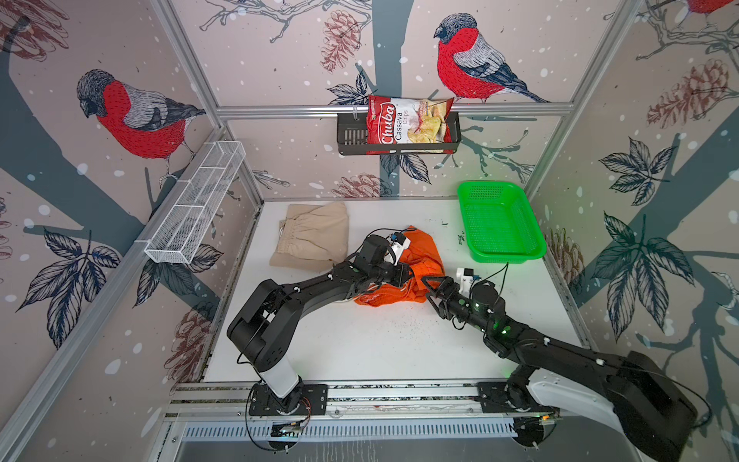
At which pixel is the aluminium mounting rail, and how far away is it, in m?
(345, 399), 0.762 m
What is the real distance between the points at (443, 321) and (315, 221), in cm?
60.2
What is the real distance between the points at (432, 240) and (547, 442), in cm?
64.9
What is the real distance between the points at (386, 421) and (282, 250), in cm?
63.5
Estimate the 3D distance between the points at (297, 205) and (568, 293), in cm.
109.8
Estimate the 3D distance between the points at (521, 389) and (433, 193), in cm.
79.9
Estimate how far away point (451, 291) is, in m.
0.717
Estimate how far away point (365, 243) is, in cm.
69.9
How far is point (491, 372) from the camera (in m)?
0.802
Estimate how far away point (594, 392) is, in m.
0.483
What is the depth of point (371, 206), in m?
1.292
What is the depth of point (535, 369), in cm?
65.4
